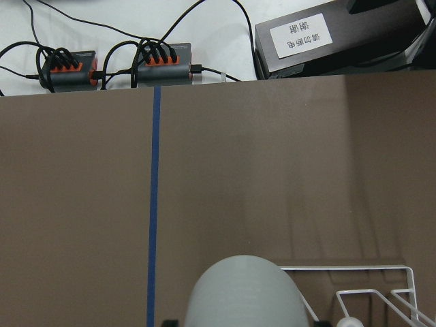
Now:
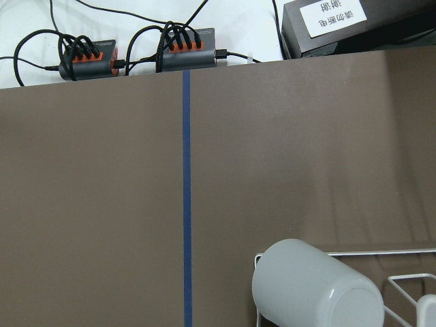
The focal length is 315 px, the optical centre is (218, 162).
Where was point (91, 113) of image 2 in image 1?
[65, 125]
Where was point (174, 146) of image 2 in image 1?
[143, 160]
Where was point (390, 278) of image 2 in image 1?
[337, 293]
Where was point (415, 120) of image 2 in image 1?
[370, 143]
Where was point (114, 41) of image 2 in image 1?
[93, 52]
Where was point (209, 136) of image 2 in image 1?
[177, 151]
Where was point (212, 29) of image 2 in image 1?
[188, 44]
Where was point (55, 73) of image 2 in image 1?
[36, 81]
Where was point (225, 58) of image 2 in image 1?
[199, 73]
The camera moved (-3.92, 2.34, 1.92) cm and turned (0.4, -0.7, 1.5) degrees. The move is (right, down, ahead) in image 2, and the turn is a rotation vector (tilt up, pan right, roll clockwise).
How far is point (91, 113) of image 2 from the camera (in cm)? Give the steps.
In image 1: (65, 125)
Lens distortion: small
With the camera's turn undone = (65, 125) rotated by (-0.4, 0.7, -1.5) degrees = (69, 131)
Disparity in x = 69 - 91 = -22 px
Pixels from centre = 69 - 218 = -149 px
Depth = (focal length * move right - pixels from centre * move ahead) / disparity = (315 * (-3.92) - (-149) * 1.92) / (-22) = (-1234.8 - (-286.08)) / (-22) = -948.72 / (-22) = 43.1 cm
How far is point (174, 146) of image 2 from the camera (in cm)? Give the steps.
In image 1: (143, 160)
Lens distortion: small
With the camera's turn undone = (143, 160) rotated by (-0.4, 0.7, -1.5) degrees = (147, 164)
Disparity in x = 147 - 174 = -27 px
Pixels from centre = 147 - 218 = -71 px
Depth = (focal length * move right - pixels from centre * move ahead) / disparity = (315 * (-3.92) - (-71) * 1.92) / (-27) = (-1234.8 - (-136.32)) / (-27) = -1098.48 / (-27) = 40.7 cm
